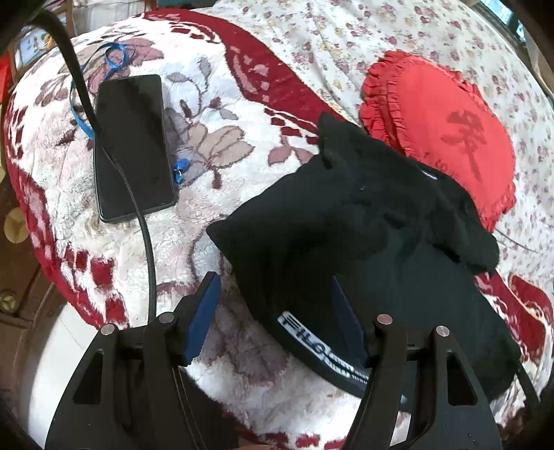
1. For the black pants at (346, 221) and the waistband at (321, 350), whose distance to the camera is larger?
black pants
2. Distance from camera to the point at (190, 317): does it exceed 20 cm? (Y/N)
N
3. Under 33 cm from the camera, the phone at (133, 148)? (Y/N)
Y
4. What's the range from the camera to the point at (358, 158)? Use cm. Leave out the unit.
20.4
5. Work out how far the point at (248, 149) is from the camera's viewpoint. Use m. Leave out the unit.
0.219
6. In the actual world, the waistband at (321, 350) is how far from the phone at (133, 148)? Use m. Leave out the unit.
0.226
